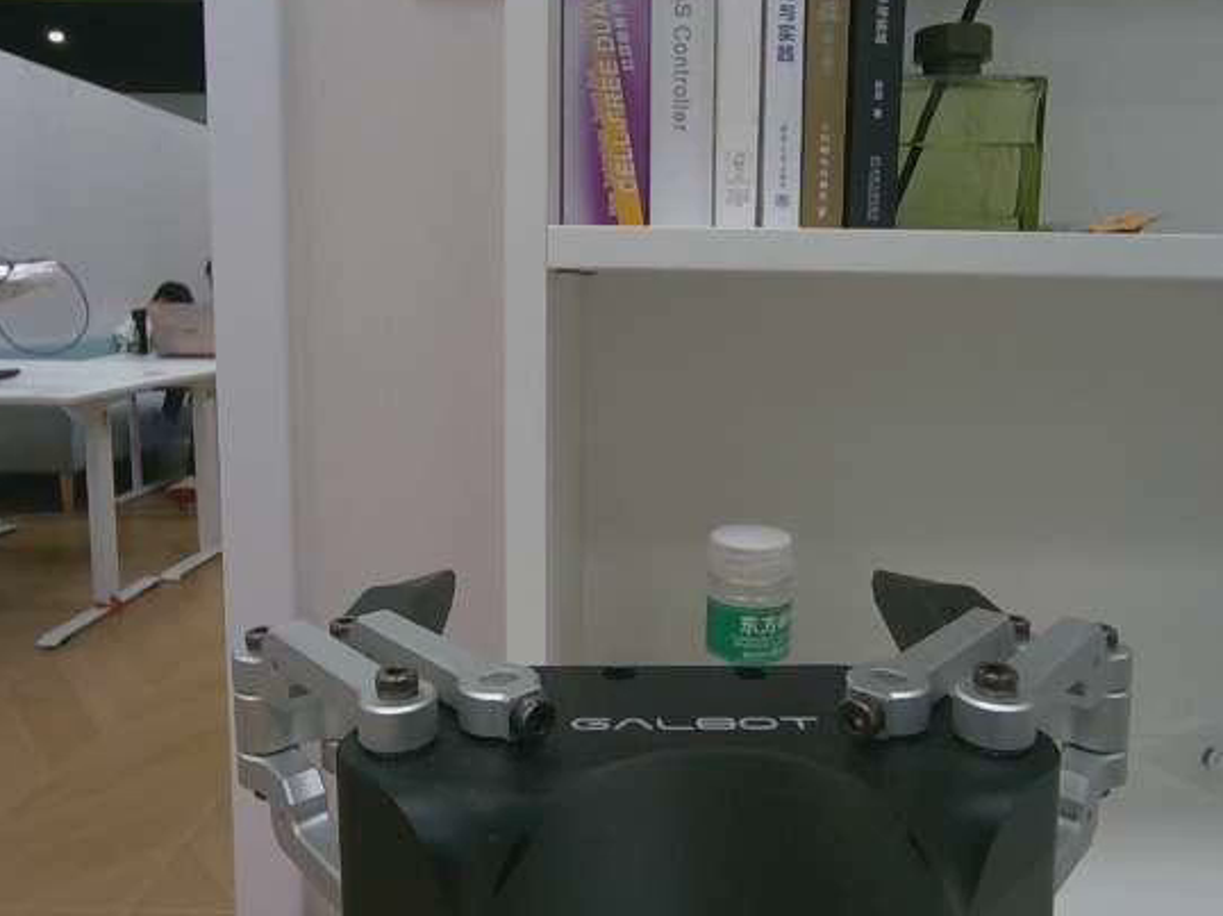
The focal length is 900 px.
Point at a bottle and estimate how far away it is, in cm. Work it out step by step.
Position in the image: (749, 558)
Endpoints: (708, 595), (792, 595)
Span in the image = 792 - 708 = 84 px
True span ≈ 4.0 cm
Distance from the camera = focal length * true span / span in the image = 900 * 4.0 / 84 = 42.9 cm
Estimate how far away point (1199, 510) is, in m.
0.626
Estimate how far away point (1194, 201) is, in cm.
60.3
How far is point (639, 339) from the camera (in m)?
0.620
